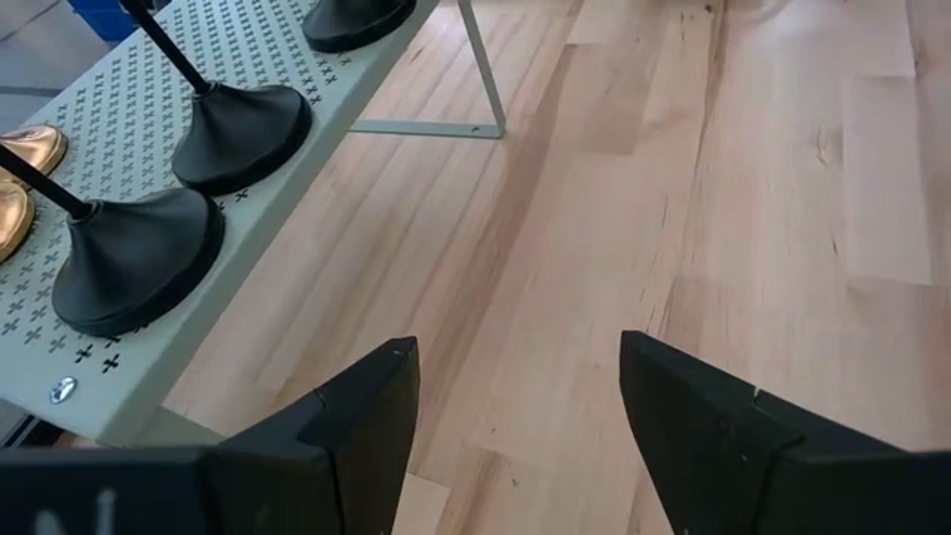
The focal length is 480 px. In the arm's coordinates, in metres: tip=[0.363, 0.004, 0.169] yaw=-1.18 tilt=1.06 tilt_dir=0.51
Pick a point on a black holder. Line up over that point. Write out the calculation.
Black holder: pixel (146, 242)
Where the gripper would land: (569, 527)
Gap right in the image ≈ -0.136 m
Gap up in the image ≈ 0.065 m
Image right, in the arm's axes = (cos(yaw), sin(yaw)) = (cos(-1.18), sin(-1.18)) = (0.381, -0.925)
Image up, in the arm's axes = (-sin(yaw), cos(yaw)) = (0.925, 0.381)
Move = gap right × image right + gap up × image up = -0.136 × (0.381, -0.925) + 0.065 × (0.925, 0.381) = (0.008, 0.151) m
Goal = tip + move = (0.363, 0.004) + (0.008, 0.151) = (0.371, 0.155) m
Length of the move = √(0.008² + 0.151²) = 0.151 m
Lined up before moving (within 0.02 m)? 0.151 ≥ 0.02, so no
